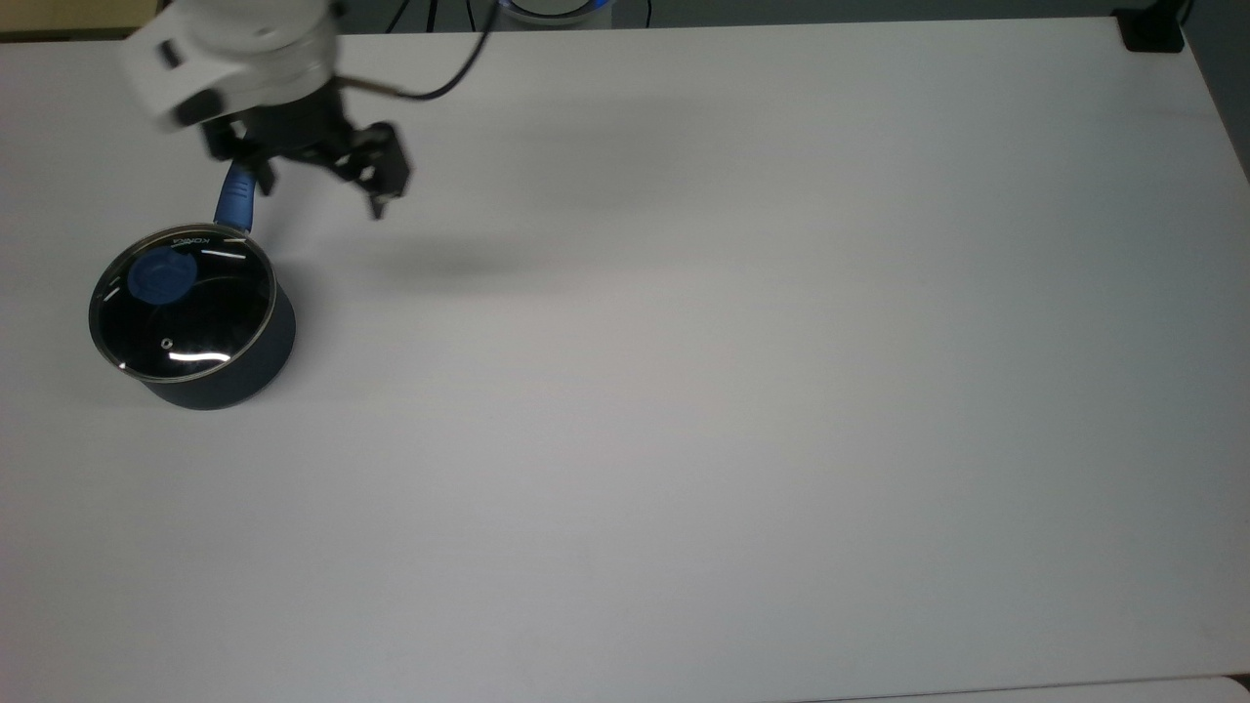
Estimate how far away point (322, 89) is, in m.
0.575
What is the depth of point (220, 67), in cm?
51.4
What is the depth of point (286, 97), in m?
0.548
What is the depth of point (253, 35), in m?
0.498
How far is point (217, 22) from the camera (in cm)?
49.0
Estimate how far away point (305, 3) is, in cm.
50.7
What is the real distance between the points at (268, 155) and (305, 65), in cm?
13.8
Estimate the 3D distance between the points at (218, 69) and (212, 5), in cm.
4.7
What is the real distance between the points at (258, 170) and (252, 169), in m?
0.005
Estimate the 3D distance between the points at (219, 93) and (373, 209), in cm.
19.4
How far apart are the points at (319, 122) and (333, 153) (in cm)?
5.4
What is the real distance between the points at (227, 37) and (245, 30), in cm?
1.2
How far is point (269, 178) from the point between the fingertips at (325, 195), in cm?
4.5
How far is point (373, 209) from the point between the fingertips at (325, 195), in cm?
4.8
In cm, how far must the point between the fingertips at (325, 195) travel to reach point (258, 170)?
5.7
